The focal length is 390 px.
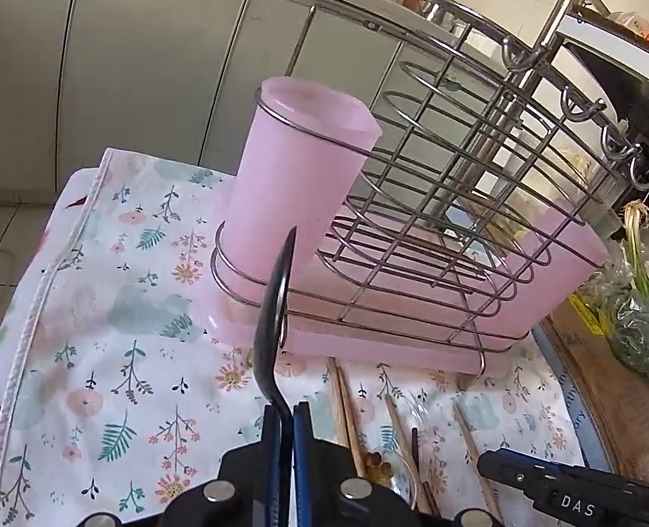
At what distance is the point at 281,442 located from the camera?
0.333 ft

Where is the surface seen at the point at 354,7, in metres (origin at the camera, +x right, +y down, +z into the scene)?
(0.085, -0.602, 0.757)

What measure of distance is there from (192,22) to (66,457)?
86.0cm

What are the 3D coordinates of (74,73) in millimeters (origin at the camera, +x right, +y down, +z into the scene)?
(-553, -468, 675)

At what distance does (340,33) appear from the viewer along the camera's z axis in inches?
31.76

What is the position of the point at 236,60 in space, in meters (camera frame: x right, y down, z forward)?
(-0.189, -0.480, 0.794)

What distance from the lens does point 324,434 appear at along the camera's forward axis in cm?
22.7

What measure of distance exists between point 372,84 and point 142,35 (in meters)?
0.566

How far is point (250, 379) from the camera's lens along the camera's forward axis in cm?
24.1

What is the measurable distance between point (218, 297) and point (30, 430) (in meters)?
0.140

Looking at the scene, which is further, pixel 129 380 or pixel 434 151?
pixel 434 151

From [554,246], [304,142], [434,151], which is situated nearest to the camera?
[304,142]

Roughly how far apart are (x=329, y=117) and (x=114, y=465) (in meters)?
0.207

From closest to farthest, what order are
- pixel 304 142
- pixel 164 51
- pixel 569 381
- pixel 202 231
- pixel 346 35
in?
pixel 304 142
pixel 202 231
pixel 569 381
pixel 164 51
pixel 346 35

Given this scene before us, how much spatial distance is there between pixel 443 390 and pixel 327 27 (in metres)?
0.829

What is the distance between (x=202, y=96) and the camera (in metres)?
0.831

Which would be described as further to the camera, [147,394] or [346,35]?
[346,35]

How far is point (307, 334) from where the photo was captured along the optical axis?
240 mm

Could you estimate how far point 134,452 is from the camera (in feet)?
0.557

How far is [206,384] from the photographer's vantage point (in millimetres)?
221

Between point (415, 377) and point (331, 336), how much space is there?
9.3 centimetres

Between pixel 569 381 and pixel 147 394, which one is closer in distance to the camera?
pixel 147 394

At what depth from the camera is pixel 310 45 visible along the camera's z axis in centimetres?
81.4
